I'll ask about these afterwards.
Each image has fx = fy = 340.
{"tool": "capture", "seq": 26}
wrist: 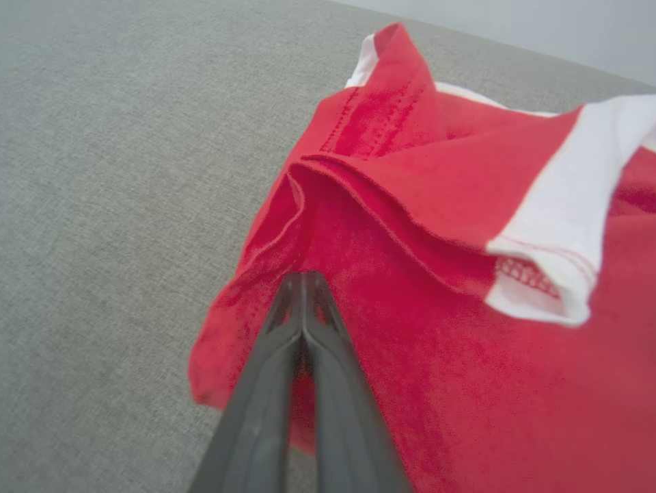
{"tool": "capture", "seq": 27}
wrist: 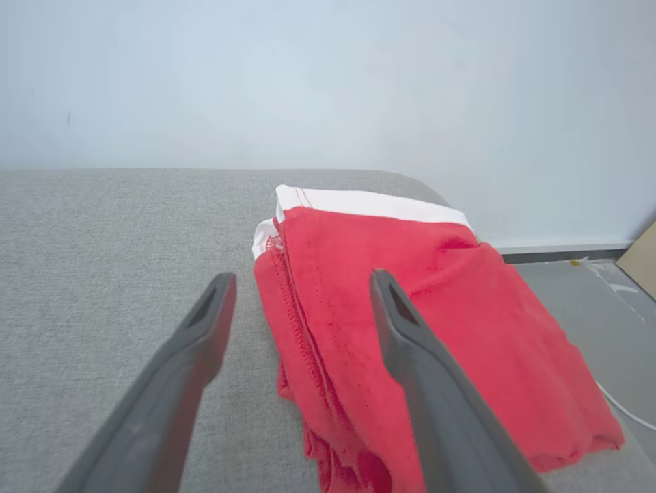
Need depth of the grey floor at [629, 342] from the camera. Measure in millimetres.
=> about 735mm
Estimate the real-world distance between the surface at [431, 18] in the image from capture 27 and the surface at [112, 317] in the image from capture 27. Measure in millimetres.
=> about 542mm
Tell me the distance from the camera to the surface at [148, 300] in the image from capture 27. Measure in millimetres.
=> about 224mm
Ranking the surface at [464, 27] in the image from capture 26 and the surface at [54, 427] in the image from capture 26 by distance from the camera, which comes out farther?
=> the surface at [464, 27] in the image from capture 26
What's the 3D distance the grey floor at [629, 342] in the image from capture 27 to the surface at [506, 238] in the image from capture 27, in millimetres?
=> about 346mm
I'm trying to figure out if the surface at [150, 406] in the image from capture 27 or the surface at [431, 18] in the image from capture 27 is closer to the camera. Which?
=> the surface at [150, 406] in the image from capture 27
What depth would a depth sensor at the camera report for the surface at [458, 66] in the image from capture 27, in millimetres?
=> about 542mm
